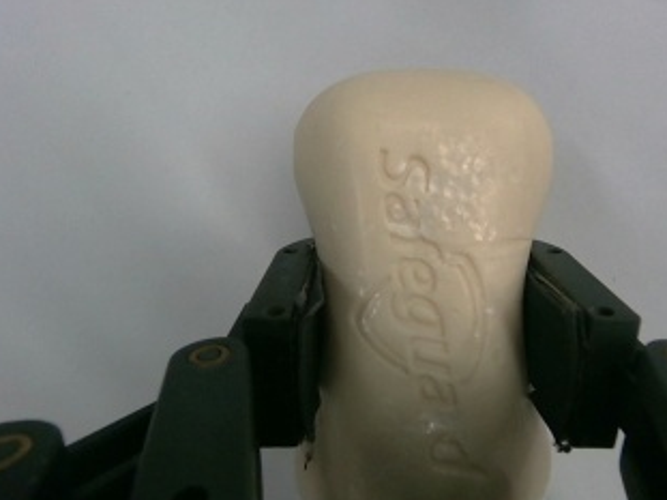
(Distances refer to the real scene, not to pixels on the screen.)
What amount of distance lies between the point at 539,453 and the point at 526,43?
12.9 centimetres

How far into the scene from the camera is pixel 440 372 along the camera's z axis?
7.8 centimetres

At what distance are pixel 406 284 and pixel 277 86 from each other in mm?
97

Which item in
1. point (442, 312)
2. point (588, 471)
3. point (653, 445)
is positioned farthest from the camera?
point (588, 471)

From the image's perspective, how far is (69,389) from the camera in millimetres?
148

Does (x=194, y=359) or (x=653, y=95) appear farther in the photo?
(x=653, y=95)

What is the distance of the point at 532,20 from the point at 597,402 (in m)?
0.133

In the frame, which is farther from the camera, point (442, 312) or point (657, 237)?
point (657, 237)

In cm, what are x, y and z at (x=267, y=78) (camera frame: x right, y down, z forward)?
(-2.1, -5.5, 15.2)

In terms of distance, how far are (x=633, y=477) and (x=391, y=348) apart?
40 millimetres

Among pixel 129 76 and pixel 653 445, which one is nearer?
pixel 653 445

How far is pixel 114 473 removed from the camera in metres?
0.063

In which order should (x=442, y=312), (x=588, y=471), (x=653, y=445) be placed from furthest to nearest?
(x=588, y=471), (x=442, y=312), (x=653, y=445)

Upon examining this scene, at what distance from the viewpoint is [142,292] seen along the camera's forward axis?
0.149 m

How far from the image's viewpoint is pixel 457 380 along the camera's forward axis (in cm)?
7.8

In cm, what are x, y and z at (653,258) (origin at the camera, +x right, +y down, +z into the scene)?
(10.7, 0.3, 14.5)

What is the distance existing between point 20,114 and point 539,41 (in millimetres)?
167

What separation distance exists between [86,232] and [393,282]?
11.1cm

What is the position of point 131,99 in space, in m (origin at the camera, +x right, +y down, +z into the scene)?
(-0.063, -0.047, 0.152)

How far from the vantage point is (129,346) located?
148 mm

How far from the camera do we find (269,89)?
0.152 m

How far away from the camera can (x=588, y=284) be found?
0.076 meters

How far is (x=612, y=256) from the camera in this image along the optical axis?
146mm
